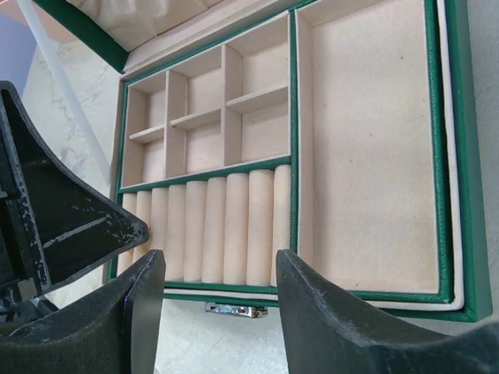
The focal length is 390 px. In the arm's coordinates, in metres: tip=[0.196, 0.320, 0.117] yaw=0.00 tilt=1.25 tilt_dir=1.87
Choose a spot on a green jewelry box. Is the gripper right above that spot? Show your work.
Green jewelry box: pixel (298, 145)
Spot straight below the gripper: (338, 276)
Gap right in the picture ≈ 0.010 m (as if seen from straight overhead; perspective puts the point's pixel left of the landing spot)
Gap up in the picture ≈ 0.060 m
Picture right, in the arm's axes = (cos(yaw), sin(yaw)) = (cos(0.00), sin(0.00)) = (1.000, 0.000)
Picture up, in the arm's axes = (-sin(yaw), cos(yaw)) = (0.000, 1.000)
Move = gap right · picture right + gap up · picture up = 0.010 · (1.000, 0.000) + 0.060 · (0.000, 1.000) = (0.010, 0.060) m
Target = tip + move = (0.196, 0.320) + (0.010, 0.060) = (0.206, 0.380) m
Length of the move = √(0.010² + 0.060²) = 0.061 m
Lined up (within 0.02 m)? 0.061 ≥ 0.02, so no
